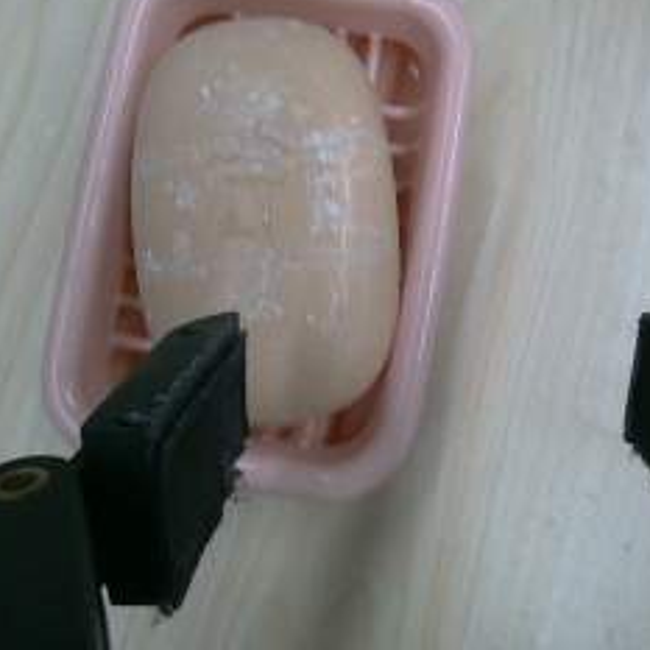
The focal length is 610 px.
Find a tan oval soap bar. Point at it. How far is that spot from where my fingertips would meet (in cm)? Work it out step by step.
Where the fingertips would meet: at (436, 355), depth: about 11.4 cm
Tan oval soap bar: at (263, 205), depth: about 12.4 cm
Forward = object depth - fingertip depth = 12.4 - 11.4 = 1.0 cm
Right of the fingertips: about -3.4 cm
Down from the fingertips: about -3.0 cm
Total distance = sqrt(forward^2 + right^2 + down^2) = sqrt(1.0^2 + (-3.4)^2 + (-3.0)^2) = 4.6 cm
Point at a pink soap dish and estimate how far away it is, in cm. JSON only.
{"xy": [330, 458], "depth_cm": 13.3}
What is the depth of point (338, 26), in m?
0.150
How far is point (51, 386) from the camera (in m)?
0.136
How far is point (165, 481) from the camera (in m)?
0.068
